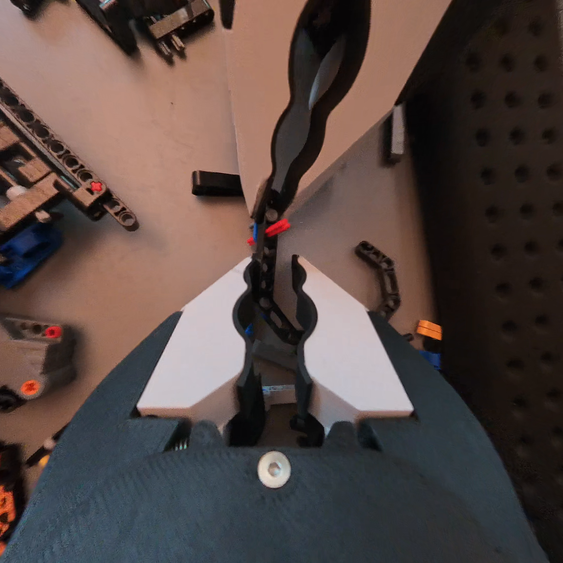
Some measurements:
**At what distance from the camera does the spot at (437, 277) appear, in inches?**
6.4 inches.

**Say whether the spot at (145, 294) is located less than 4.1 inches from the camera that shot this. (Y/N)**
N.

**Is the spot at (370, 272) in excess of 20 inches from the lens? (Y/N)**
N.

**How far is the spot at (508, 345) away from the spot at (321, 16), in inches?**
8.4 inches.

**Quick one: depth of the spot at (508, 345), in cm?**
15.0 centimetres.

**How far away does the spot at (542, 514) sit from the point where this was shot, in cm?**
14.9 centimetres.

